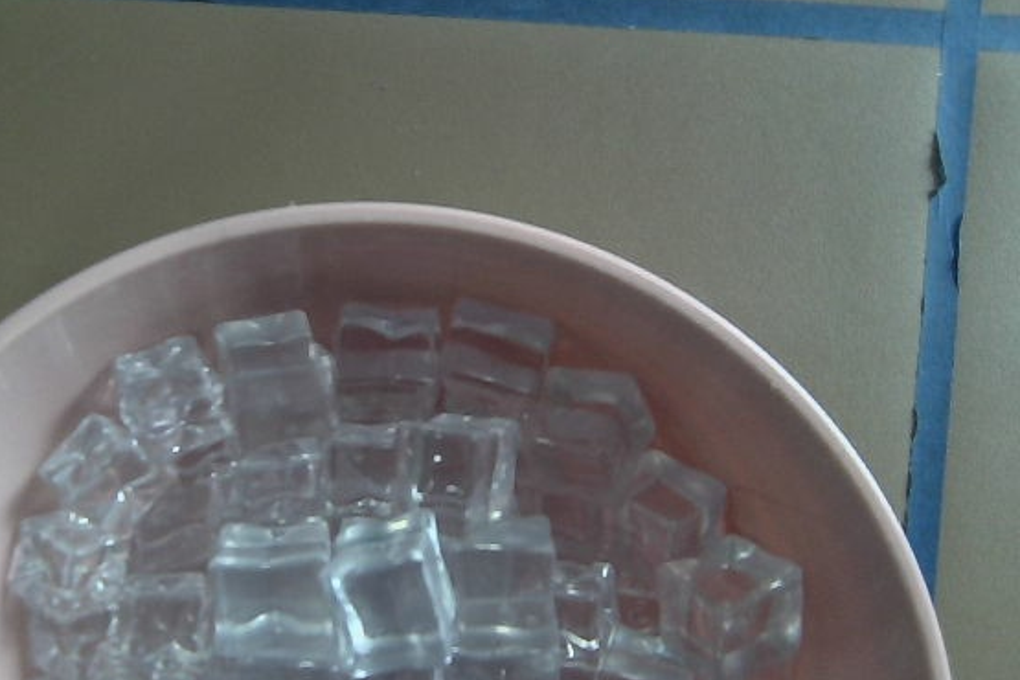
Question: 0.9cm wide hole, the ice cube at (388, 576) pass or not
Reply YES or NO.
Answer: NO

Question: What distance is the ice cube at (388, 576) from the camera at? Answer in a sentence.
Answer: The ice cube at (388, 576) lies at roughly 17.6cm from the camera.

